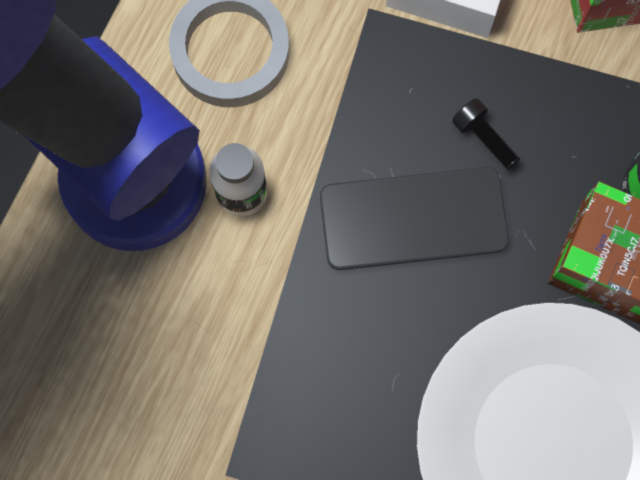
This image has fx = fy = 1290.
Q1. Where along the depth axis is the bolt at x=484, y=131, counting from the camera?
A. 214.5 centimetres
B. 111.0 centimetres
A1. B

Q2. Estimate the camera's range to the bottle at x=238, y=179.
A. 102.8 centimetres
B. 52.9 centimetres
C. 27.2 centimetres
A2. A

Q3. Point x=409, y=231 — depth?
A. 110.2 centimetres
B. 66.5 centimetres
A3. A

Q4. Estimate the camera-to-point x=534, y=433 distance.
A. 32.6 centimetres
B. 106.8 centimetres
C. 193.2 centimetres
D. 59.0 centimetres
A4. B

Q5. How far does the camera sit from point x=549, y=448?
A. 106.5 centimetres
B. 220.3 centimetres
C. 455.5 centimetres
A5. A

